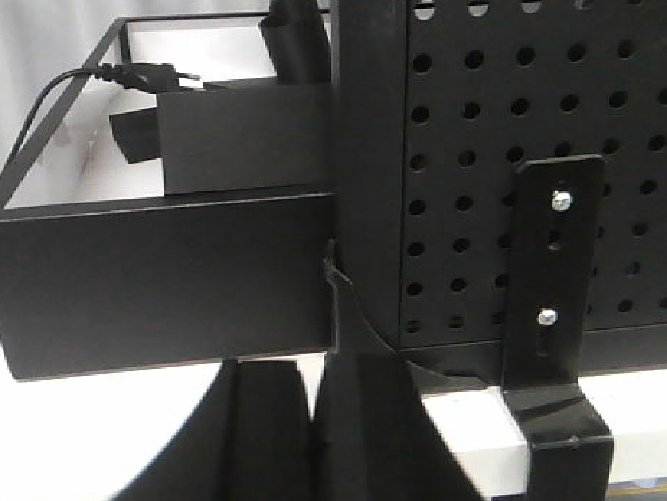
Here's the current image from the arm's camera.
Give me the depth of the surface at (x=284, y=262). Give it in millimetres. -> around 277 mm
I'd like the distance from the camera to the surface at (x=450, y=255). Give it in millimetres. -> around 249 mm
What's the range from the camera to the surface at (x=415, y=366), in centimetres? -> around 26.7 cm
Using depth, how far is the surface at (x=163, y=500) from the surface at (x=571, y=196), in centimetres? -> around 19.7 cm
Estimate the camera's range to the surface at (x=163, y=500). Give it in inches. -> around 3.0 in
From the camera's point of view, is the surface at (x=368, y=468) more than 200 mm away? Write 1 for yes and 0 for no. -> 0
